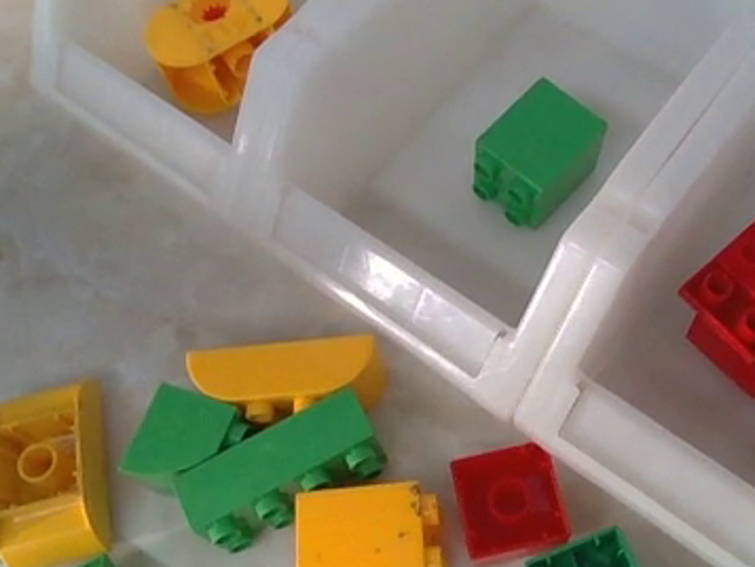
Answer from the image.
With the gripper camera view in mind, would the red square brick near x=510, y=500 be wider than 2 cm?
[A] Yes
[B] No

[A]

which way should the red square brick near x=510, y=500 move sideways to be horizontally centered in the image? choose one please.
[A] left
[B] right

[A]

